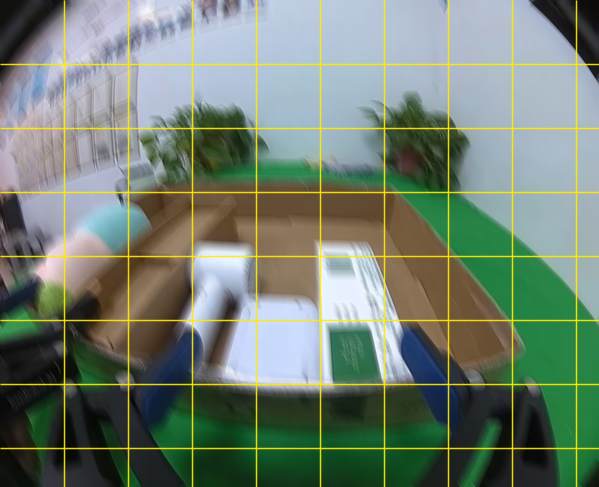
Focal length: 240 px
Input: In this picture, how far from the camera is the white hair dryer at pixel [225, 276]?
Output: ~19.7 cm
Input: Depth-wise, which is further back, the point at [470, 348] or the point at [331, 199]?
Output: the point at [331, 199]
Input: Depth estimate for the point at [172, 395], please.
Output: ~6.6 cm
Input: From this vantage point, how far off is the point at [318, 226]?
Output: ~40.9 cm
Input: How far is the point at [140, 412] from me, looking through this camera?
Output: ~4.6 cm
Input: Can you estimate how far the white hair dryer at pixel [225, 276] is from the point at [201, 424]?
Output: ~12.3 cm
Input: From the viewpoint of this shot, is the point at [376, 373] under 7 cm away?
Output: no
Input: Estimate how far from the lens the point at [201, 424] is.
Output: ~12.3 cm
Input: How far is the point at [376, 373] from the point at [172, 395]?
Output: ~12.2 cm
